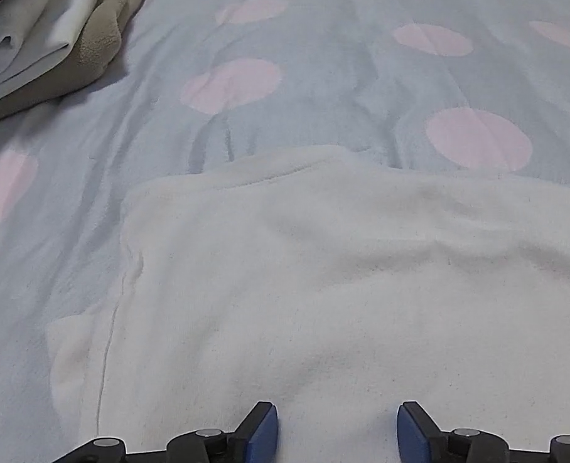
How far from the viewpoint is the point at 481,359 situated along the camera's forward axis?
0.546 feet

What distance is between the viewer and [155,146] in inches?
11.31

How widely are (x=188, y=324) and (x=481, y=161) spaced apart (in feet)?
0.646

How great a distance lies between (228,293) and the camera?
0.189 m

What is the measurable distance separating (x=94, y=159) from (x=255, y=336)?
0.179 metres

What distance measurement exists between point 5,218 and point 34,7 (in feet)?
0.558

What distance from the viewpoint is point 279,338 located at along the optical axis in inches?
6.86

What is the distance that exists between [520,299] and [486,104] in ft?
0.614

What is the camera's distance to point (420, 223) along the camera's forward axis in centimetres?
20.7

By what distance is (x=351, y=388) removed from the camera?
0.162 m

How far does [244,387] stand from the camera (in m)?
0.161

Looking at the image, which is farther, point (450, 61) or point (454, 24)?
point (454, 24)

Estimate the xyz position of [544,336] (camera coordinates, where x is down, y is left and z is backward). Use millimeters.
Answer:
(42, -108, -171)

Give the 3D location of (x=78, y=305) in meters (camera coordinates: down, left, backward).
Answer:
(0.033, 0.101, -0.211)

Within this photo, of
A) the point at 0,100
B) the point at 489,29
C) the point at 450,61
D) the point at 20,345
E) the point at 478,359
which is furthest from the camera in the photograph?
the point at 489,29

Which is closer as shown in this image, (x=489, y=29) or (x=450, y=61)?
(x=450, y=61)

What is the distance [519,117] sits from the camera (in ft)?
1.004

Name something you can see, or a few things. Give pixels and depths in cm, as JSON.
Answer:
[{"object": "cream fleece garment", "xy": [431, 292], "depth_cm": 18.7}]
